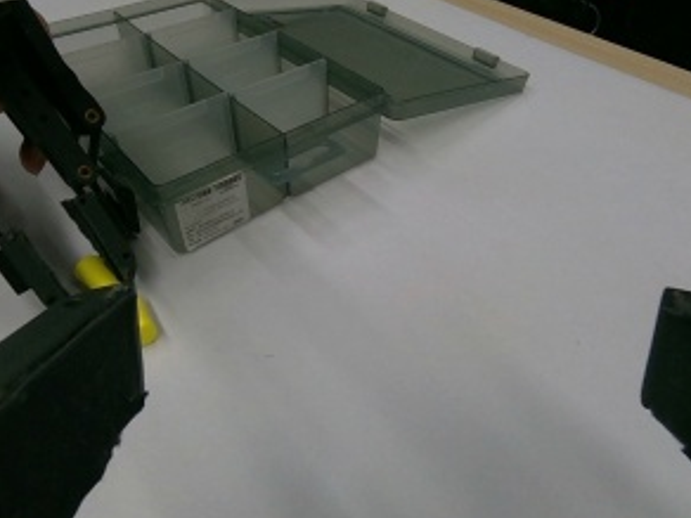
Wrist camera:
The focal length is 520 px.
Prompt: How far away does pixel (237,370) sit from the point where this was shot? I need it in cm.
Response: 19.8 cm

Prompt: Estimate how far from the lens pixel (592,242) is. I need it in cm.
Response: 25.3 cm

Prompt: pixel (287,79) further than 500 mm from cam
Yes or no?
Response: no

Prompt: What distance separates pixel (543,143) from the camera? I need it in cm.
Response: 31.4 cm

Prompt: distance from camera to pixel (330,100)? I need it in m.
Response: 0.299 m

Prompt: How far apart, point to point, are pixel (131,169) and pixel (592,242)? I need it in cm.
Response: 21.8 cm

